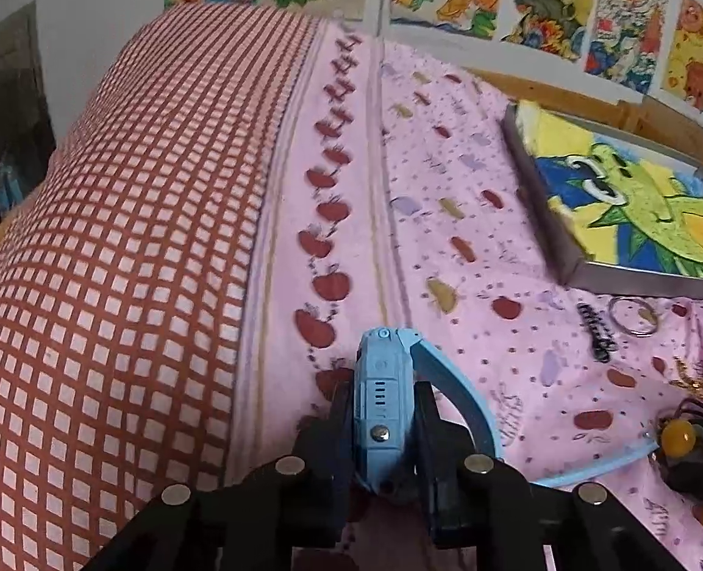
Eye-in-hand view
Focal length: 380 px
> If I'm looking through this camera, how far away is the spot at pixel [292, 328] in cm?
~15 centimeters
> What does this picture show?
It shows a black gripper holding a pale blue watch above a fruit-patterned pink cloth, with a cartoon-decorated box and a few small items nearby.
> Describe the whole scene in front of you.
Your gripper is holding a light blue watch with a strap over a pink cloth printed with fruit, which has a red and white checked section on the left. On the right are a box with a colourful cartoon picture, a dark coiled item, a ring and a dark object with an orange-yellow ball. Colourful pictures hang on the wall behind.
> Which is at a greater distance from the camera, the spot at pixel [403, 170] or the spot at pixel [659, 495]?
The spot at pixel [403, 170]
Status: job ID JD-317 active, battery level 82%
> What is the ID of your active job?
The active job ID is JD-317.
> I want to know how far the blue watch at pixel [382, 404] is from the camera. Use cm.
~10 centimeters
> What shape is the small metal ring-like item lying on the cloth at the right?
It is round, like an open circle.
> Along the viewing direction, how far away is the spot at pixel [525, 276] in cm?
~22 centimeters
